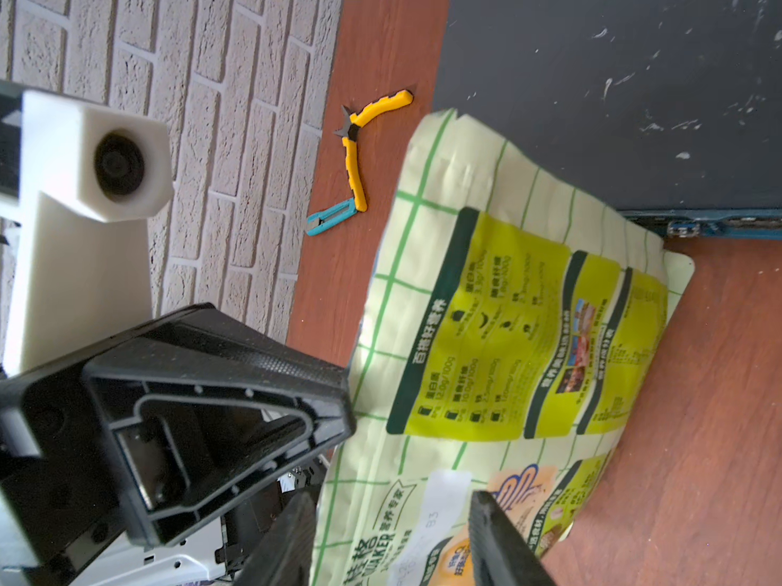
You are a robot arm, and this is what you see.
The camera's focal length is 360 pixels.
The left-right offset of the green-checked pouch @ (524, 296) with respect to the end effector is 1.6 inches to the right.
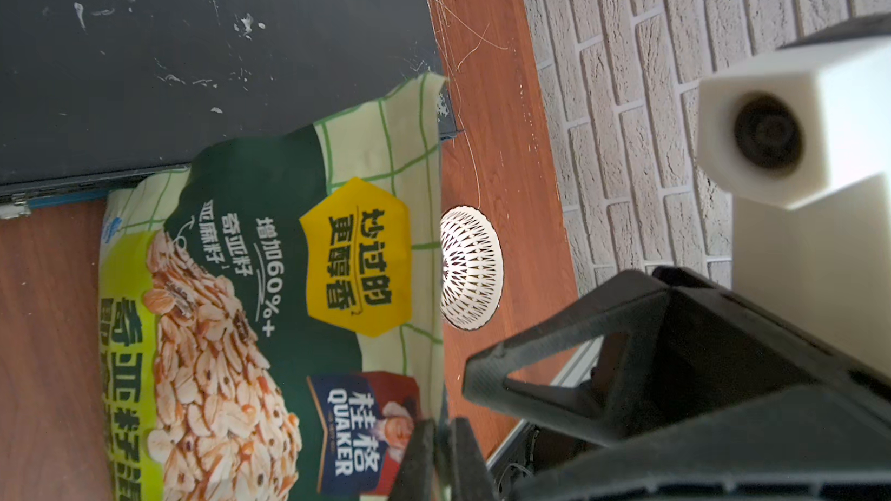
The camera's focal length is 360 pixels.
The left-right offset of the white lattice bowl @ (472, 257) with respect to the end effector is 1.2 inches to the right.
